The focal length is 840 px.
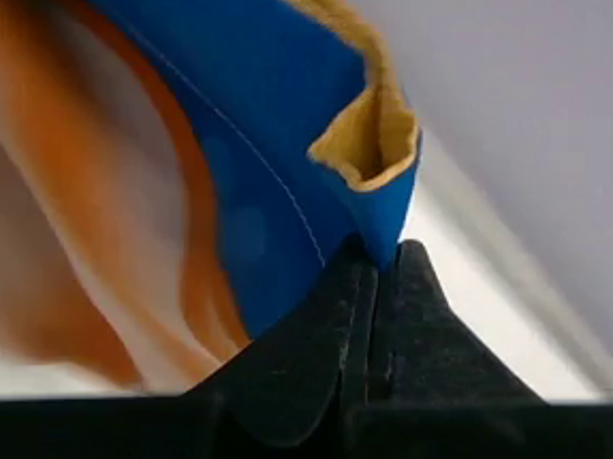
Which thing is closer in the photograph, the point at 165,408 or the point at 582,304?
the point at 165,408

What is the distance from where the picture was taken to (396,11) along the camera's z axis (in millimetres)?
397

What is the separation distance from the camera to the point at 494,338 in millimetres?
499

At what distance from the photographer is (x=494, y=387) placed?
3.22 inches

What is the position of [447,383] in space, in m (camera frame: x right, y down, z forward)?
(0.014, 0.015, 0.083)

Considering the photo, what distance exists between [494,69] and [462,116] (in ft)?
0.14

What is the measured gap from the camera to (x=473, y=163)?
1.537 feet

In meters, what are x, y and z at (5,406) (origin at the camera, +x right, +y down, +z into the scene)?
(-0.012, 0.007, 0.038)

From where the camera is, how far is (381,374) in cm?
8.8

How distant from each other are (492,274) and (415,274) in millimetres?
397

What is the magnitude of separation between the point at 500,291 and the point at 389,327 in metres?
0.43

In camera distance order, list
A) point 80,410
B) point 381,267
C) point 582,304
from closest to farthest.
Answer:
1. point 80,410
2. point 381,267
3. point 582,304

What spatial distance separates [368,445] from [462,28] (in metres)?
0.38

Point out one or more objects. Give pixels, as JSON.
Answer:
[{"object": "blue cloth mat", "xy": [161, 3]}]

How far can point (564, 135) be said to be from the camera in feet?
1.38

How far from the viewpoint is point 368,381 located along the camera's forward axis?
0.287ft

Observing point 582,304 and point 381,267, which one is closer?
point 381,267

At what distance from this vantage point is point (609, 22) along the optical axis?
0.35 m
